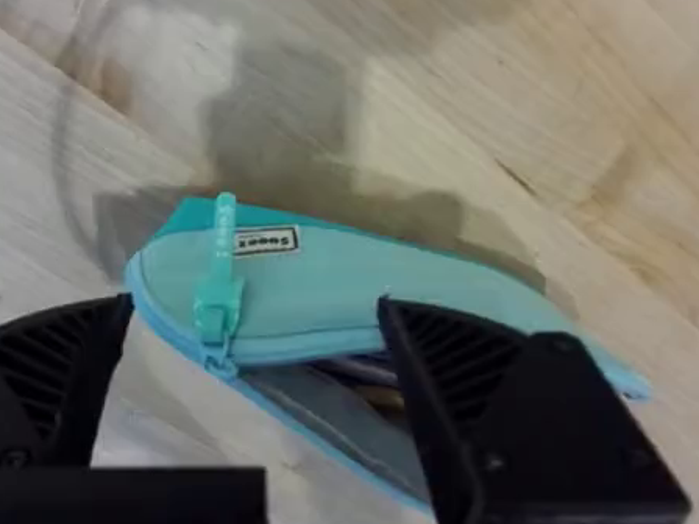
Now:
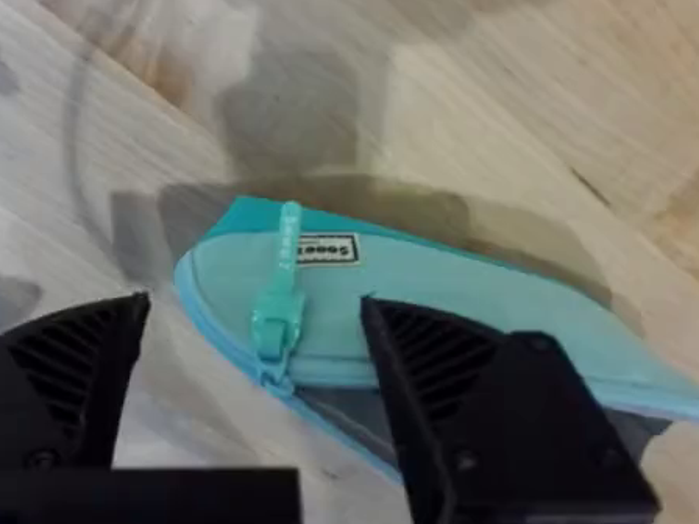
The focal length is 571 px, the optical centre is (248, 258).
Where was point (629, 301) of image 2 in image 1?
[561, 286]
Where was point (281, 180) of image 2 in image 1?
[227, 181]
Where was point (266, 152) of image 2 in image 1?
[210, 154]
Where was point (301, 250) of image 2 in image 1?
[244, 243]
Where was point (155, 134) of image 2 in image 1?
[103, 140]
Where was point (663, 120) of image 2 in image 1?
[579, 114]
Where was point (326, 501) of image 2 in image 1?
[288, 492]
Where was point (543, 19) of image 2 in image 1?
[462, 22]
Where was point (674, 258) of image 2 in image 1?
[599, 243]
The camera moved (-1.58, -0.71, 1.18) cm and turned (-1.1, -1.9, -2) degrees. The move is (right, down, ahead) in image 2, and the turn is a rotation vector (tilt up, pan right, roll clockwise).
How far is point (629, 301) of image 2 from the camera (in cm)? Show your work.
Same point in image 1: (561, 286)
Lens distortion: small
Without the rotation = (561, 286) rotated by (1.1, 1.9, 2) degrees = (585, 287)
Shift in x = 585 − 629 = -44 px
Pixels from centre = 585 − 248 = 337 px
Depth = (focal length × move right − pixels from centre × move ahead) ÷ shift = (571 × (-1.58) − 337 × 1.18) ÷ (-44) = (-902.18 − 397.66) ÷ (-44) = -1299.84 ÷ (-44) = 29.5 cm
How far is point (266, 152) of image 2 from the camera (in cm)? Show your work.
Same point in image 1: (210, 154)
Lens distortion: small
Without the rotation = (210, 154) rotated by (1.1, 1.9, 2) degrees = (233, 142)
Shift in x = 233 − 266 = -33 px
Pixels from centre = 233 − 248 = -15 px
Depth = (focal length × move right − pixels from centre × move ahead) ÷ shift = (571 × (-1.58) − (-15) × 1.18) ÷ (-33) = (-902.18 − (-17.7)) ÷ (-33) = -884.48 ÷ (-33) = 26.8 cm
